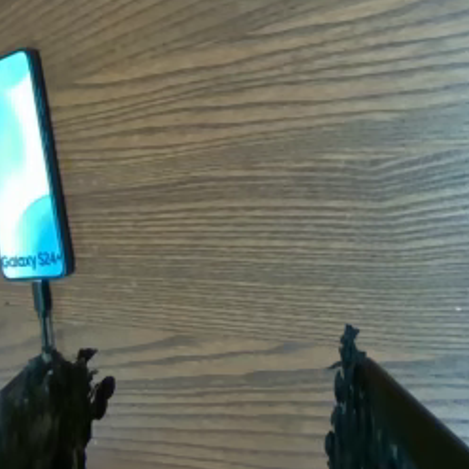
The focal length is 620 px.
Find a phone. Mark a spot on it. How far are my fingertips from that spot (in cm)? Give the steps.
Where the fingertips would meet: pixel (216, 386), depth ≈ 9.5 cm
Phone: pixel (6, 80), depth ≈ 43.1 cm
Forward = object depth - fingertip depth = 43.1 - 9.5 = 33.6 cm
Right of the fingertips ≈ -14.8 cm
Down from the fingertips ≈ -9.2 cm
Distance = √(forward² + right² + down²) = √(33.6² + (-14.8)² + (-9.2)²) = 37.9 cm
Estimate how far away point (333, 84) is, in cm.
29.5
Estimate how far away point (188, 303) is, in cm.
36.0
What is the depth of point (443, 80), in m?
0.27
